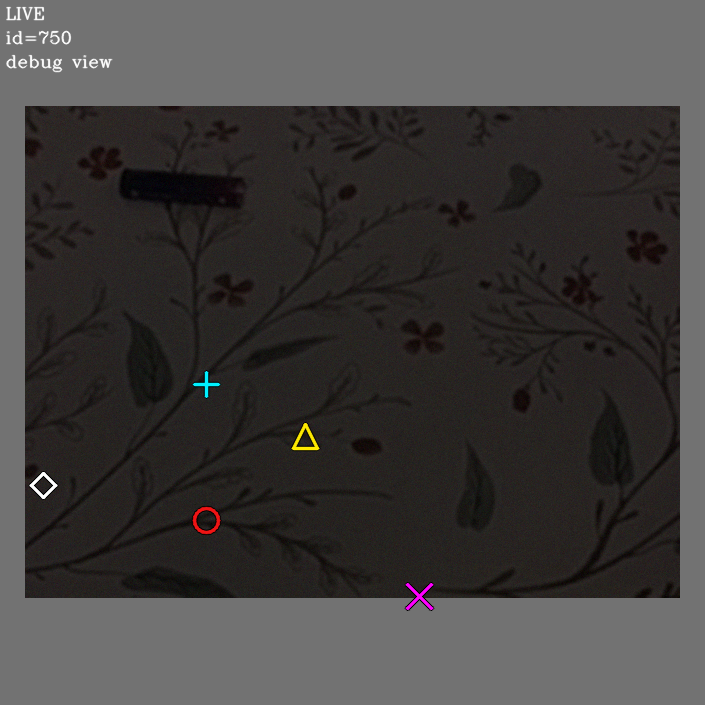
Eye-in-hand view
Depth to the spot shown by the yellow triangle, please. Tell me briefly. Its depth is about 23.9 cm.
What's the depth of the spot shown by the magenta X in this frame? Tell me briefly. The spot shown by the magenta X sits about 21.5 cm away.
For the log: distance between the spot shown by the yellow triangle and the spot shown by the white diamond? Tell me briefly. Roughly 7.6 cm in a straight line.
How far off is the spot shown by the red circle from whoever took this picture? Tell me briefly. Around 22.3 cm.
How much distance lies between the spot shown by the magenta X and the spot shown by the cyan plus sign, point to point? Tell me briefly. roughly 8.8 cm
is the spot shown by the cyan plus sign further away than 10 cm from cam Yes.
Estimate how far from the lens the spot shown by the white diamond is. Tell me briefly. It's 22.6 cm away.
